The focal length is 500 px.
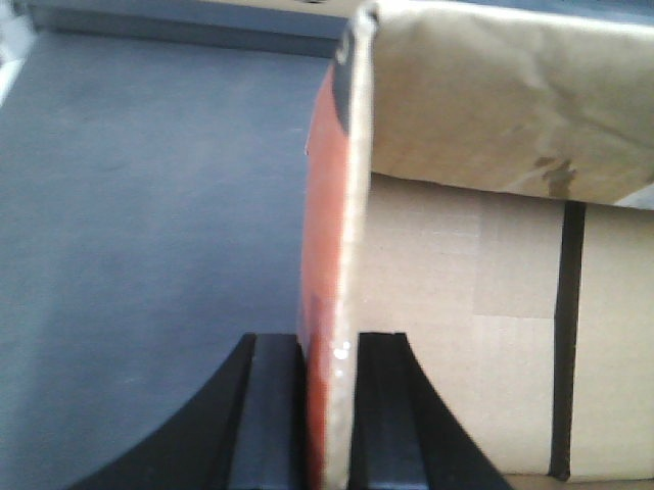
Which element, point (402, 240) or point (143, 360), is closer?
point (402, 240)

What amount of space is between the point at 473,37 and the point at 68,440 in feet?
1.591

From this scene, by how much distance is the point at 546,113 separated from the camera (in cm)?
14.6

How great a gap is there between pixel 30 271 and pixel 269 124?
0.346m

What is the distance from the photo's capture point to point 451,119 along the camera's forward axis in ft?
0.506

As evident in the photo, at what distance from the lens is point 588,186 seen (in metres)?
0.216

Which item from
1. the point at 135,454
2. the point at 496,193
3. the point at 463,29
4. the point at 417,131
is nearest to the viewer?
the point at 135,454

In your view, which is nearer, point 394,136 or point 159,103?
point 394,136

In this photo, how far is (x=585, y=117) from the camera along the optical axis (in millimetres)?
148

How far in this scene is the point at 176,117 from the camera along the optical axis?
2.278ft

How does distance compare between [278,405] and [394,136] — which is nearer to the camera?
[278,405]

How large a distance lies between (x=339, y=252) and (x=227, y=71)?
0.709 meters

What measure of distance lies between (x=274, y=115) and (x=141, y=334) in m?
0.352

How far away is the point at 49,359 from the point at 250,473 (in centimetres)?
48.7

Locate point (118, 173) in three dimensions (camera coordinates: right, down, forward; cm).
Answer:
(-24.4, -6.1, 63.0)

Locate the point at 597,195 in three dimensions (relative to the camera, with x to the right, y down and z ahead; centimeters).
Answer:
(12.9, -1.2, 23.4)

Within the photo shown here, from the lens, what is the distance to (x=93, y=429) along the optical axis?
0.461 m

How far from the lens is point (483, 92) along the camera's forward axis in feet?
0.444

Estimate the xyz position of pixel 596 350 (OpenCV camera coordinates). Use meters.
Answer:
(0.152, 0.070, 0.276)

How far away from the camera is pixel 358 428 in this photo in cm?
7.6

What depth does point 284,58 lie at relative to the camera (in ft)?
2.521

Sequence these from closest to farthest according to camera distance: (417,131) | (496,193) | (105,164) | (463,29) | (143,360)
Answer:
(463,29) → (417,131) → (496,193) → (143,360) → (105,164)

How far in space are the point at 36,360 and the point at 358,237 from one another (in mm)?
496
